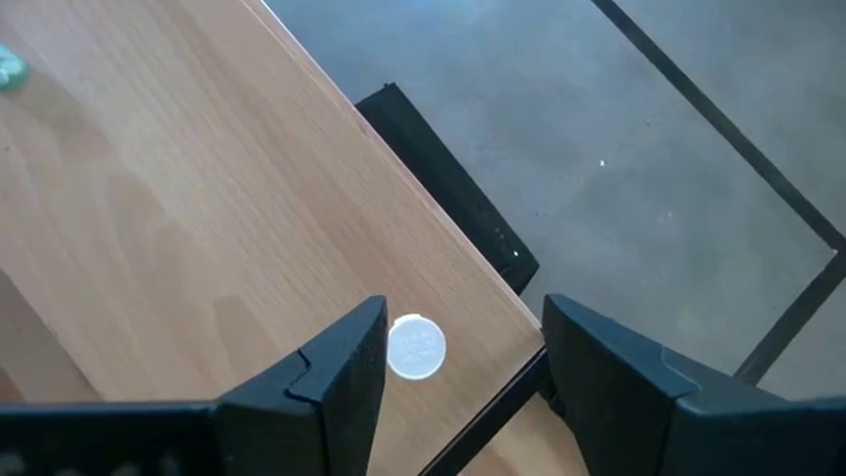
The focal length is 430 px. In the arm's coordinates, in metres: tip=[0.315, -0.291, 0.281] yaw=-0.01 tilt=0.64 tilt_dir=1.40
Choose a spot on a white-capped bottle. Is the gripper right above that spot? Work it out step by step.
White-capped bottle: at (417, 347)
Going straight down, the gripper lands at: (434, 332)
Gap right in the image ~ -0.008 m
Gap up in the image ~ -0.006 m
Image right, in the arm's axes = (cos(yaw), sin(yaw)) = (cos(-0.01), sin(-0.01)) = (1.000, -0.010)
Image up, in the arm's axes = (-sin(yaw), cos(yaw)) = (0.010, 1.000)
Move = gap right * image right + gap up * image up = -0.008 * (1.000, -0.010) + (-0.006) * (0.010, 1.000) = (-0.008, -0.006) m
New position = tip + move = (0.315, -0.291) + (-0.008, -0.006) = (0.307, -0.297) m
Distance to move = sqrt((-0.008)**2 + (-0.006)**2) = 0.010 m
Lined up (within 0.02 m)? 0.010 < 0.02, so yes
